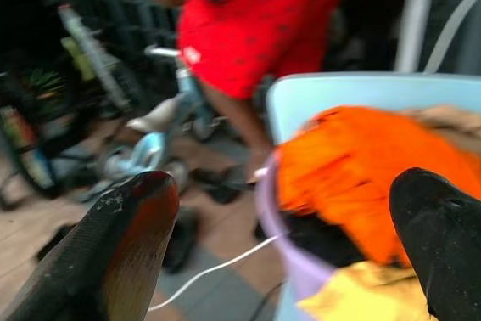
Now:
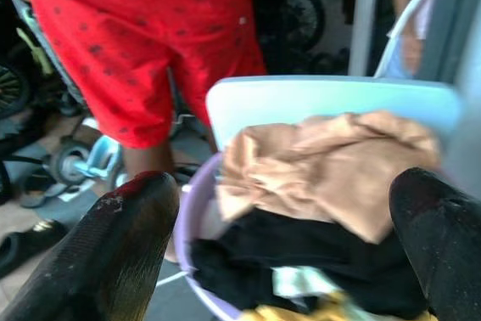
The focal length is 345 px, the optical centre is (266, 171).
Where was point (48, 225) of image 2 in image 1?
hidden
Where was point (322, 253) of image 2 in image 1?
hidden
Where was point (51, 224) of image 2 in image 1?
hidden
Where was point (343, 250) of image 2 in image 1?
hidden
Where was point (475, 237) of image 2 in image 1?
on the gripper
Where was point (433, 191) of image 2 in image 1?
on the gripper
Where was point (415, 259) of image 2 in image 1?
on the gripper
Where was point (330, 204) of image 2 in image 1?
hidden
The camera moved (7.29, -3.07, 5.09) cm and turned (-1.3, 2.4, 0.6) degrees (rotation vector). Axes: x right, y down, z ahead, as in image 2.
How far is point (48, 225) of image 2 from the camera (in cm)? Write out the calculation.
Match in image 1: hidden, so can't triangulate
Estimated depth ≈ 104.8 cm
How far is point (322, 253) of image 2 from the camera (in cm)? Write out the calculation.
Match in image 1: hidden, so can't triangulate
Estimated depth ≈ 28.3 cm
